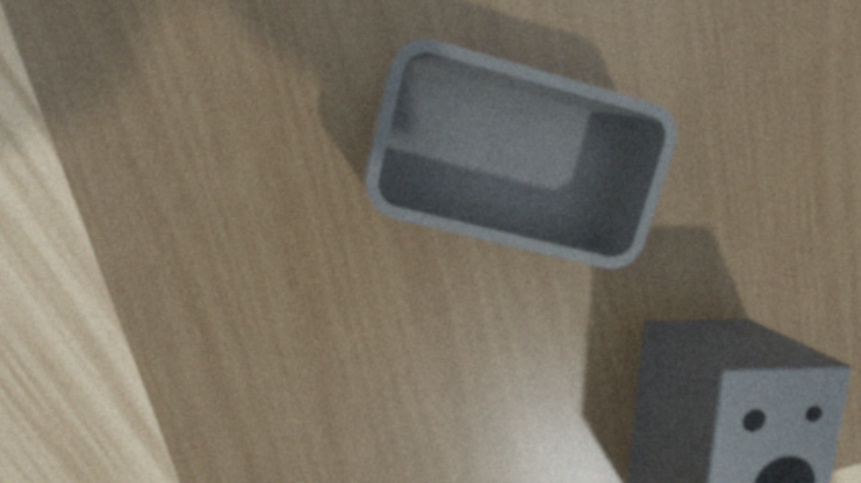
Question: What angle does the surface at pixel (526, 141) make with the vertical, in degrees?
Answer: Approx. 90°.

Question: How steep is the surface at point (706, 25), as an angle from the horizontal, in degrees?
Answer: Approx. 0°.

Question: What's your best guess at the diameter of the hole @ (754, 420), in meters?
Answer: Approx. 0.007 m.

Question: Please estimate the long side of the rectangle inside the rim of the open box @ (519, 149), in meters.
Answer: Approx. 0.070 m.

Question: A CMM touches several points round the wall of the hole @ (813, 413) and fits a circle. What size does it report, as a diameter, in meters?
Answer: Approx. 0.005 m.

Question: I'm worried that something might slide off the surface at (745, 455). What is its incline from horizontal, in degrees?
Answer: Approx. 0°.

